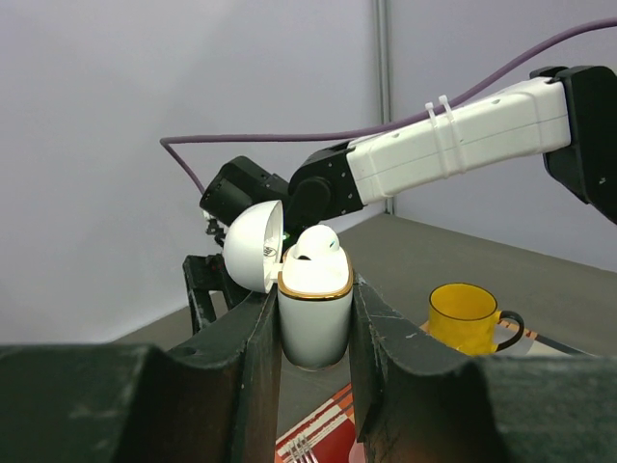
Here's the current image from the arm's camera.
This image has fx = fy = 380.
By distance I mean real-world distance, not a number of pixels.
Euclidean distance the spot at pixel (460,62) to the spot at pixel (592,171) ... 642 mm
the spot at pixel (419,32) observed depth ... 879 mm
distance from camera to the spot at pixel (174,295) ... 768 mm
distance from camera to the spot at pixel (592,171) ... 290 mm
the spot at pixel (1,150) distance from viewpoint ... 539 mm
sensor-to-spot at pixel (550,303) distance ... 622 mm
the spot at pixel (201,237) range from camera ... 776 mm
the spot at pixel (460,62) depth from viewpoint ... 830 mm
